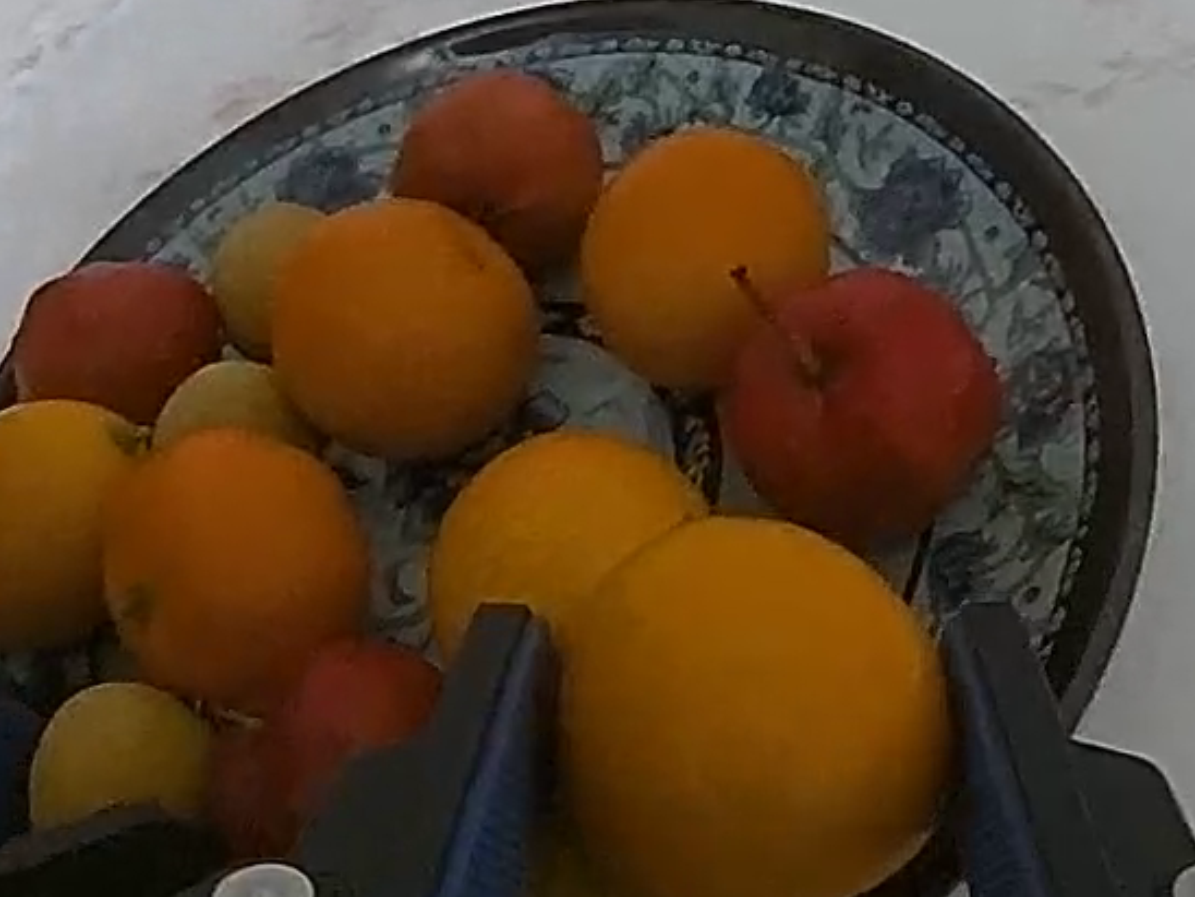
Considering only width, is the round orange fruit @ <406, 315> narrow enough to pass between fingers opened to 1 cm?
no
Tell me whether the round orange fruit @ <406, 315> needs to go down or up in the image to reach the small yellowish round fruit @ <116, 738>.
down
In this image, would the round orange fruit @ <406, 315> be right or left of the small yellowish round fruit @ <116, 738>?
right
Someone wants to drag the dark blue patterned oval plate @ <940, 186> to the round orange fruit @ <406, 315>. Do they drag it right or left in the picture?
left
Toward the small yellowish round fruit @ <116, 738>, does the dark blue patterned oval plate @ <940, 186> need to move up or down in the image?
down
